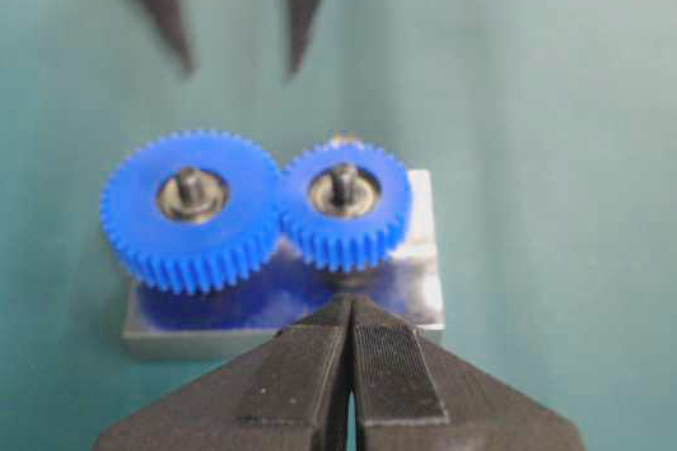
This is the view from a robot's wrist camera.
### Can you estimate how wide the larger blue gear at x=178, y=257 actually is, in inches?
3.1 inches

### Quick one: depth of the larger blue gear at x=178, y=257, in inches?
13.4 inches

